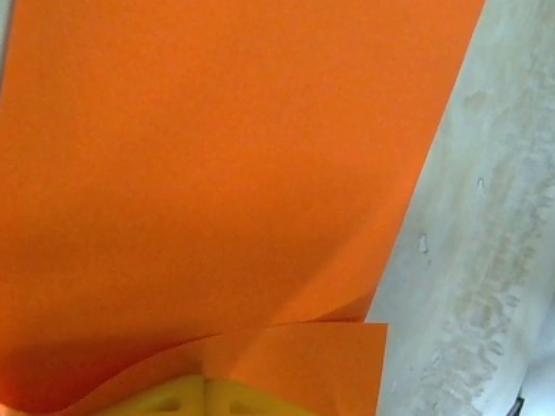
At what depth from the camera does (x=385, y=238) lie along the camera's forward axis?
0.431ft

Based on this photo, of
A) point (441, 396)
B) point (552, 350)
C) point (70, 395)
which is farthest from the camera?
point (552, 350)

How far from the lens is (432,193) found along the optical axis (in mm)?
172

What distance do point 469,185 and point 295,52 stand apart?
136mm

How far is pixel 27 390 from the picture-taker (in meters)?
0.063

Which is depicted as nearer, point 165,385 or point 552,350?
point 165,385

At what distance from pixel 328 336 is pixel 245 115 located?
0.057 metres

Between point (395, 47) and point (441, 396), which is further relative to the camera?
point (441, 396)

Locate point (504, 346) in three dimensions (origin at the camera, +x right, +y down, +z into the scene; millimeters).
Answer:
(156, 96, 415)

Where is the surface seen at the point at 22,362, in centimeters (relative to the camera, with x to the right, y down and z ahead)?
(-2.9, 1.8, 6.1)

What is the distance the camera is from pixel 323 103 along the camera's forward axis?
0.315ft

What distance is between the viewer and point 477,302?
280 millimetres

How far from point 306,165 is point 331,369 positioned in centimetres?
4.8

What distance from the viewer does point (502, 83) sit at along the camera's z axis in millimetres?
201

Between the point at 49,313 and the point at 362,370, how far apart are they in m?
0.086

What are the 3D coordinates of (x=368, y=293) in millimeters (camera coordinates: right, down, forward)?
(20, 20, 134)

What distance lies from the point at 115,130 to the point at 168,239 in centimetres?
1.9

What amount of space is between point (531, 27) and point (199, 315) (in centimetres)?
17.8

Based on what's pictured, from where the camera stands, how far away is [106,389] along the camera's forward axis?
0.074 m

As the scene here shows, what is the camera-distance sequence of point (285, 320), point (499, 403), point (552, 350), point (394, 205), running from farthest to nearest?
point (552, 350), point (499, 403), point (394, 205), point (285, 320)

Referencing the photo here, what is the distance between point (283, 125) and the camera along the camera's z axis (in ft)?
0.292

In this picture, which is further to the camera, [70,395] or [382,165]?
[382,165]

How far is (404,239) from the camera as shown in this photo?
0.535ft
